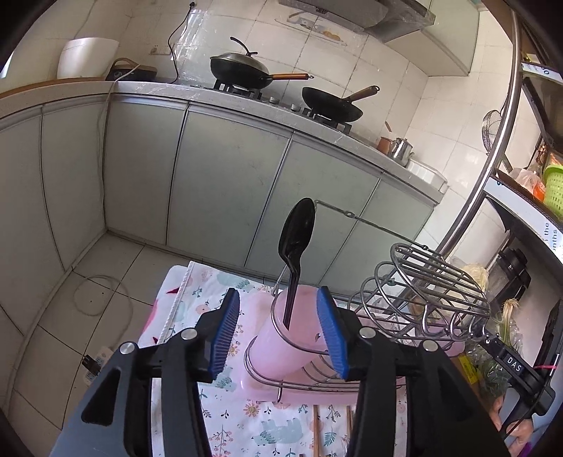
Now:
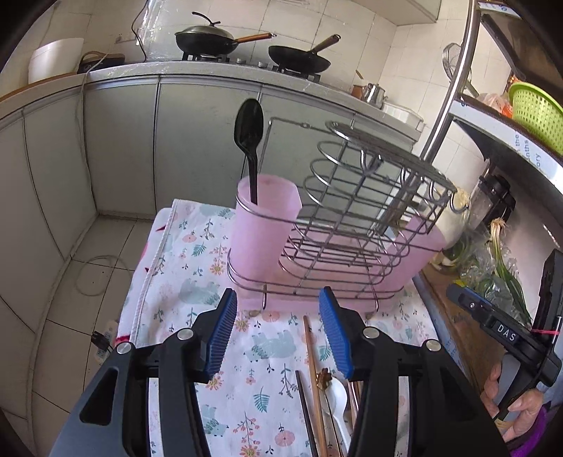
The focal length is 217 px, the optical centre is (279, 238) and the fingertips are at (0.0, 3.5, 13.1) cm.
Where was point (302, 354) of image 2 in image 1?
[308, 440]
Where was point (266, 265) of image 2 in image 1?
[286, 372]
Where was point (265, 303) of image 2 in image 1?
[279, 397]
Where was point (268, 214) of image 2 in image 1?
[299, 344]
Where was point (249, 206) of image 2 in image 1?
[281, 330]
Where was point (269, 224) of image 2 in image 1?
[297, 351]
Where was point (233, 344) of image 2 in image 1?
[242, 429]
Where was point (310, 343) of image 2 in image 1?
[317, 430]
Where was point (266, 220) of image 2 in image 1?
[295, 348]
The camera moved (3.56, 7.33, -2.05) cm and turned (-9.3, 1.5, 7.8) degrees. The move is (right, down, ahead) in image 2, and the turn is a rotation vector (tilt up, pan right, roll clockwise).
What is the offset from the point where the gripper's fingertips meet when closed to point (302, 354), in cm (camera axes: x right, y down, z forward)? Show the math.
Same point in image 1: (308, 440)
Lens distortion: too large to triangulate
Depth ≈ 25.0 cm
Right of the camera ≈ 3.0 cm
Down from the camera ≈ 15.0 cm
Offset = (right, down, depth) − fingertips = (3.0, 15.0, 25.0) − (0.0, 3.5, 13.1) = (3.0, 11.5, 11.9) cm
Is that point where the fingertips would close? no
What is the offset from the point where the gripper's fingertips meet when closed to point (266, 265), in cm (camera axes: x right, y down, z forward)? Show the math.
Same point in image 1: (286, 372)
Lens distortion: too large to triangulate
Depth ≈ 23.5 cm
Right of the camera = (x − centre x) × depth / focal length = (266 − 279) × 23.5 / 217 = -1.4 cm
Down from the camera = (y − centre y) × depth / focal length = (265 − 238) × 23.5 / 217 = 2.9 cm
Offset = (right, down, depth) − fingertips = (-1.4, 2.9, 23.5) − (0.0, 3.5, 13.1) = (-1.4, -0.6, 10.4) cm
Is that point where the fingertips would close? no
